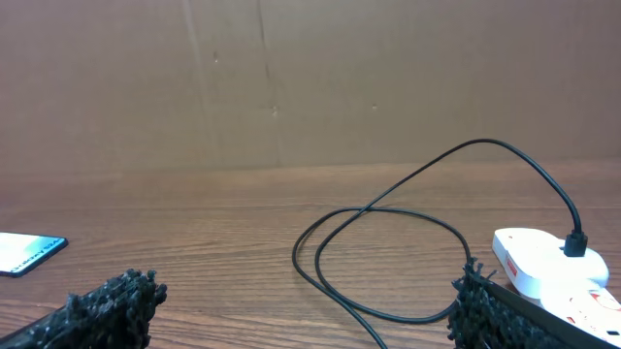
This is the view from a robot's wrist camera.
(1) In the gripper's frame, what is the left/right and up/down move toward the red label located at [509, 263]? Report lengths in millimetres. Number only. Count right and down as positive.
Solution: [191, 130]
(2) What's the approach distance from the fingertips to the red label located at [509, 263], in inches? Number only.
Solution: 6
